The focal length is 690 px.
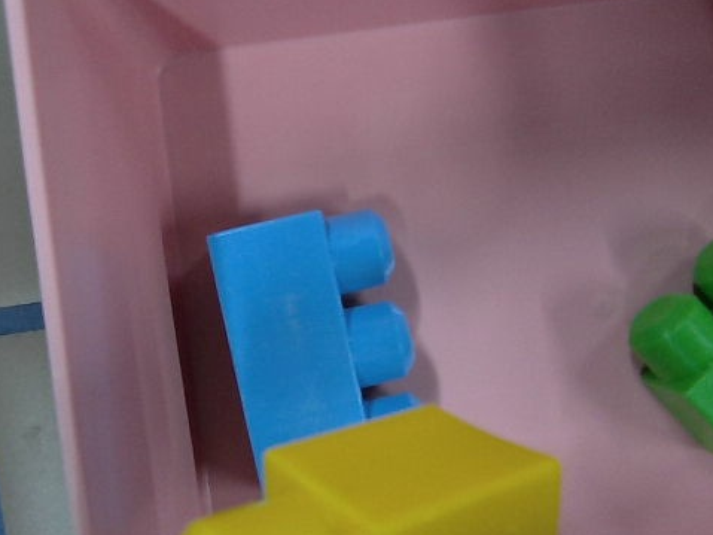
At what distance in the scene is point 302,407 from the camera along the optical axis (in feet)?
0.731

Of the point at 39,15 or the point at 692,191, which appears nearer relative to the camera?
the point at 39,15

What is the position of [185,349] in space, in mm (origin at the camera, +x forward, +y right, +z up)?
(250, -62, -30)

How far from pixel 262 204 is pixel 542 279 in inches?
4.21

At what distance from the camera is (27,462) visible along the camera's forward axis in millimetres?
252

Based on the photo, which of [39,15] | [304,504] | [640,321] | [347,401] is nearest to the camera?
[304,504]

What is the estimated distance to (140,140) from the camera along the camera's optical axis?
0.224m

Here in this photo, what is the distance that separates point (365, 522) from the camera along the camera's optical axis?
102mm

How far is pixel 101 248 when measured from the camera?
0.593ft

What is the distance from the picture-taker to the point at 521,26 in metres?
0.256

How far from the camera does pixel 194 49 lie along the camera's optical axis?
0.811 ft

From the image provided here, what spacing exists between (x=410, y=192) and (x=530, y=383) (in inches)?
3.28

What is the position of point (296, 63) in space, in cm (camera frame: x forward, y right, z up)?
(25.3, -2.2, 7.5)

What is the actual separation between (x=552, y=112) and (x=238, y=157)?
11.7 cm

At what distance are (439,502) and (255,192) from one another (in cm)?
16.7

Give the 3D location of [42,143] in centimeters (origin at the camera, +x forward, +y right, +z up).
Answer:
(15.2, -7.0, 2.8)

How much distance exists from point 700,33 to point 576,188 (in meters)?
0.074

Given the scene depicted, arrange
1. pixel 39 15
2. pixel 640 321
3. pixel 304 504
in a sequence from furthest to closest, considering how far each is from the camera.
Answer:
pixel 640 321 > pixel 39 15 > pixel 304 504

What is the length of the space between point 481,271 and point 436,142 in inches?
1.99

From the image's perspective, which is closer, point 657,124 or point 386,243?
point 386,243

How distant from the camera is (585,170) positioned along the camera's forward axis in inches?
10.18

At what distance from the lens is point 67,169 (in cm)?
16.4

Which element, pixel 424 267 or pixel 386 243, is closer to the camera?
pixel 386 243
